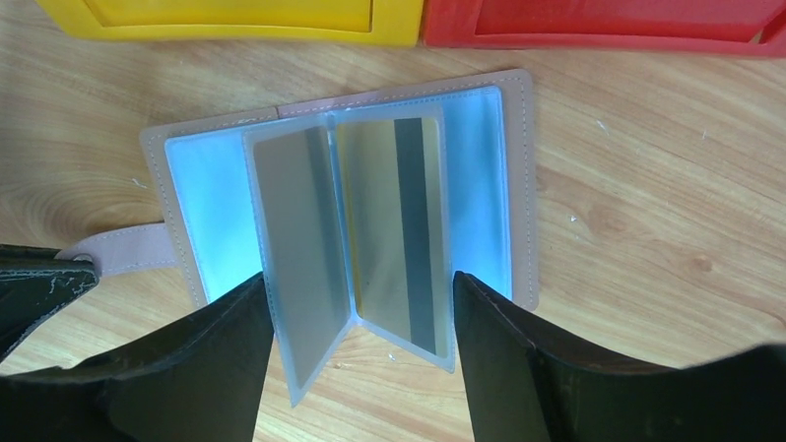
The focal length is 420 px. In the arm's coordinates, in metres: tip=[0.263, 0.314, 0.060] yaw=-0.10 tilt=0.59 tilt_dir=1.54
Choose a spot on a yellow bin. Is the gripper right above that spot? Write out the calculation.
Yellow bin: at (381, 22)
Spot straight below the gripper: (353, 257)
Offset right in the picture: about 0.013 m
Offset up in the picture: about 0.085 m
Picture right, in the arm's axes = (cos(yaw), sin(yaw)) = (cos(-0.10), sin(-0.10)) = (0.995, -0.100)
Picture up, in the arm's axes = (-sin(yaw), cos(yaw)) = (0.100, 0.995)
Move = offset right * picture right + offset up * picture up = 0.013 * (0.995, -0.100) + 0.085 * (0.100, 0.995) = (0.021, 0.083) m
New position = tip + move = (0.263, 0.314) + (0.021, 0.083) = (0.284, 0.397) m
Length of the move = sqrt(0.021^2 + 0.083^2) = 0.086 m
Lined up (within 0.02 m)? 0.086 >= 0.02, so no
